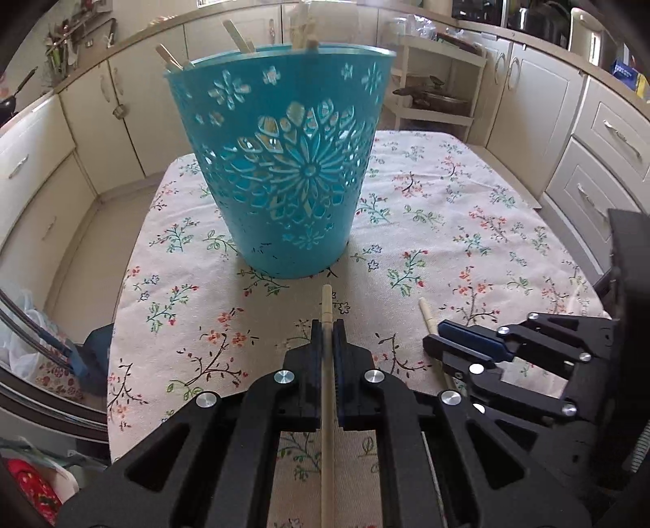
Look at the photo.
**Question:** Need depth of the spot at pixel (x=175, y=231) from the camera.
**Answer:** 224 mm

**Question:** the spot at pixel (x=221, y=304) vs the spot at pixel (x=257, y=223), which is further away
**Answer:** The spot at pixel (x=221, y=304)

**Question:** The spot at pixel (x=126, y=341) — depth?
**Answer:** 151 mm

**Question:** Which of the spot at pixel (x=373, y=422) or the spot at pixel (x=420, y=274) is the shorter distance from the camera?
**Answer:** The spot at pixel (x=373, y=422)

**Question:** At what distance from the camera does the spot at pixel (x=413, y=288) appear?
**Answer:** 190 mm

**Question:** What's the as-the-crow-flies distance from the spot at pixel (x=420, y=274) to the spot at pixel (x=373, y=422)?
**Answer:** 152 mm

